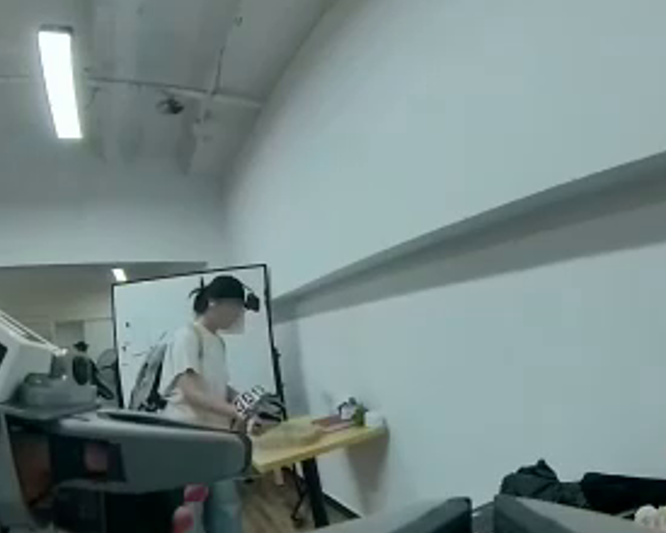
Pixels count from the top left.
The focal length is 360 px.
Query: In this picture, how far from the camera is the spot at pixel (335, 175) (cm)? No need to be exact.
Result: about 180 centimeters
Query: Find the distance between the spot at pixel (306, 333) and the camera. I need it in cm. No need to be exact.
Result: about 252 centimeters
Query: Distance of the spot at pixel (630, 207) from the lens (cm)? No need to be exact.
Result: about 68 centimeters
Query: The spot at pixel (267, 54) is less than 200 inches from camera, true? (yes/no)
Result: yes
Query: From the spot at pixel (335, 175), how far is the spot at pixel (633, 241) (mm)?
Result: about 1368 millimeters
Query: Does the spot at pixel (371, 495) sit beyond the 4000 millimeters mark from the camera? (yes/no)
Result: no
